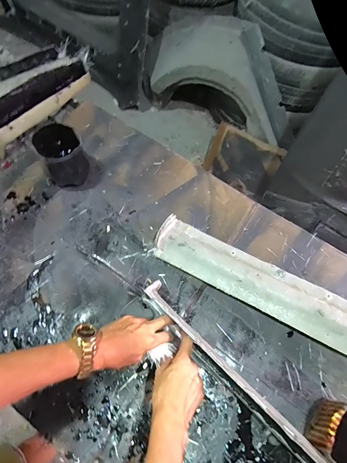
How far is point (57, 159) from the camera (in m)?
0.592
